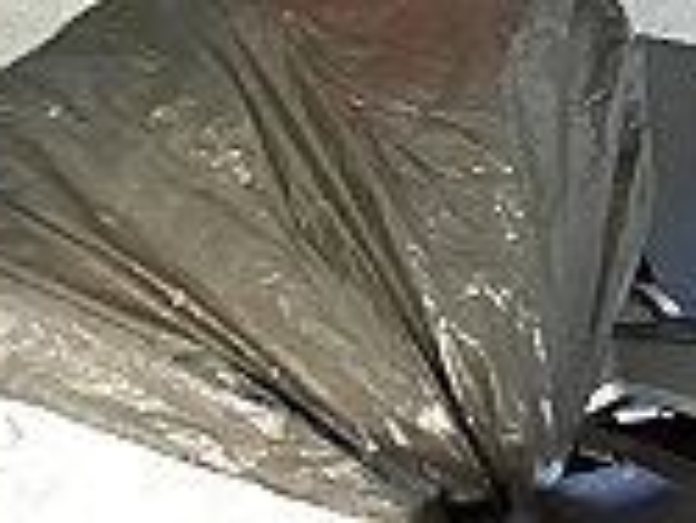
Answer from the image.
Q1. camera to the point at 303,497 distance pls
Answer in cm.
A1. 13.9cm.

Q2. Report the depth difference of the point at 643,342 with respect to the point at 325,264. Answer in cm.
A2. 12.7cm.

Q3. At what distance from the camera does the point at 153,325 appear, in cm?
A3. 14.5cm.

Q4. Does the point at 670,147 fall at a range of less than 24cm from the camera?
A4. No.

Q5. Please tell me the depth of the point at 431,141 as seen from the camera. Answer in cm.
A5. 14.6cm.

